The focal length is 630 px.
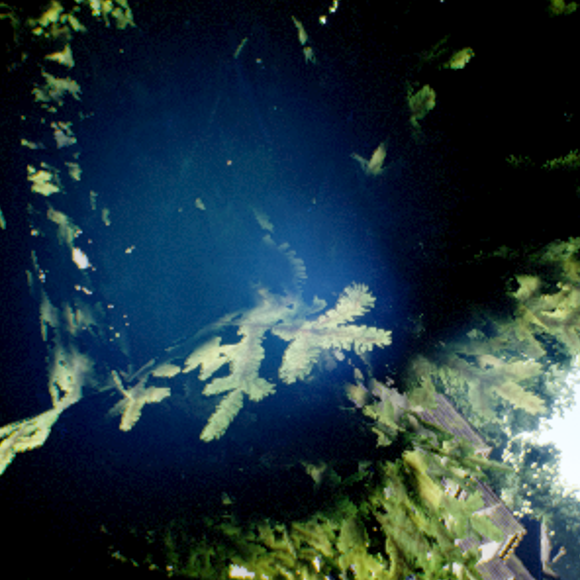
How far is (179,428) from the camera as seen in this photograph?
280cm

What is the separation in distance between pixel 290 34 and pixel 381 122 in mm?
1188

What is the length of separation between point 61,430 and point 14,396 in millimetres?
1021

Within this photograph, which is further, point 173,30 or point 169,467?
point 173,30

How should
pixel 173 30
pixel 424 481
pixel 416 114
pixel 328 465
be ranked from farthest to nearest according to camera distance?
1. pixel 173 30
2. pixel 424 481
3. pixel 328 465
4. pixel 416 114

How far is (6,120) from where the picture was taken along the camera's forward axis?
2.90 m

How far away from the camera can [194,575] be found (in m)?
2.34

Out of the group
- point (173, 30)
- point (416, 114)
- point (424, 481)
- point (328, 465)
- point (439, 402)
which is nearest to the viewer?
point (416, 114)

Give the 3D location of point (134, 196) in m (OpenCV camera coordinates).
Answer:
(-0.83, -0.50, 3.82)

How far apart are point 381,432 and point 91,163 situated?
6.62 feet

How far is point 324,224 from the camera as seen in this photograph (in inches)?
118

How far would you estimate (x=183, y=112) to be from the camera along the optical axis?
317 centimetres

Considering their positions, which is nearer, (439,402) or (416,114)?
(416,114)

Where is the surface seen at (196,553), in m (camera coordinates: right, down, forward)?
(-0.34, 1.00, 2.40)

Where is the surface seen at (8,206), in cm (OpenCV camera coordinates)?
(-137, -40, 357)

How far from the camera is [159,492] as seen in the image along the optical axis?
2734 millimetres

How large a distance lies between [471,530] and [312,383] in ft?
5.20

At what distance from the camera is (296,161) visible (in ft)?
11.2

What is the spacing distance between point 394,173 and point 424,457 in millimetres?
1396

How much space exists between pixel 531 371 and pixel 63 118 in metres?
2.31

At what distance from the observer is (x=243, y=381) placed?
2295 mm

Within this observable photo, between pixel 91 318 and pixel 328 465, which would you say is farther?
pixel 328 465

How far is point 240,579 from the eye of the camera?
233 cm
